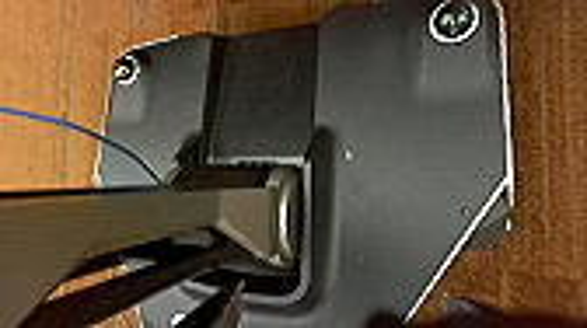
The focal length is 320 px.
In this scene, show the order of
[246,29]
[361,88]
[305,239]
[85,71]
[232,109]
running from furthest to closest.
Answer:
[85,71]
[246,29]
[232,109]
[361,88]
[305,239]

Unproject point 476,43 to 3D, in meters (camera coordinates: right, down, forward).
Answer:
(0.220, -0.145, 0.377)

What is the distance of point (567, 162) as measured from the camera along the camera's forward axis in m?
0.561

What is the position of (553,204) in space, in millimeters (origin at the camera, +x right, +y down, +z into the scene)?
(469, 72, 565)

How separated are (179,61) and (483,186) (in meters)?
0.493

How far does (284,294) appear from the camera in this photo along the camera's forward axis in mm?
373

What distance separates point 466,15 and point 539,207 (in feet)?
1.326

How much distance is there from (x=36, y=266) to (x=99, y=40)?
3.533ft

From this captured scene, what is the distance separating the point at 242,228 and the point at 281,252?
6.5 cm

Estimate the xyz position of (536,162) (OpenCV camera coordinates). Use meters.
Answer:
(0.446, -0.003, 0.577)

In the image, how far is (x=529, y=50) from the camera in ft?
1.932

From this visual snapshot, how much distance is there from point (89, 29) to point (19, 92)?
1.309ft

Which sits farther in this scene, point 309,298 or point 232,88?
point 232,88

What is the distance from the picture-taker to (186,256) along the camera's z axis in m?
0.270

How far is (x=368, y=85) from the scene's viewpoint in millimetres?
416

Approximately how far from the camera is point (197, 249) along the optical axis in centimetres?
28.4

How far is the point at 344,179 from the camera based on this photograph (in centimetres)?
40.8

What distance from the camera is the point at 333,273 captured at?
382 mm

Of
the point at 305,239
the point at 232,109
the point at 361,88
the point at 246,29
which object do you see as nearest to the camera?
the point at 305,239

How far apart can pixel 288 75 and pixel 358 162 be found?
0.626 ft

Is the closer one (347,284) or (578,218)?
(347,284)

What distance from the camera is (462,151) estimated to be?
36.9 centimetres

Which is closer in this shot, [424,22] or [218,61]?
[424,22]
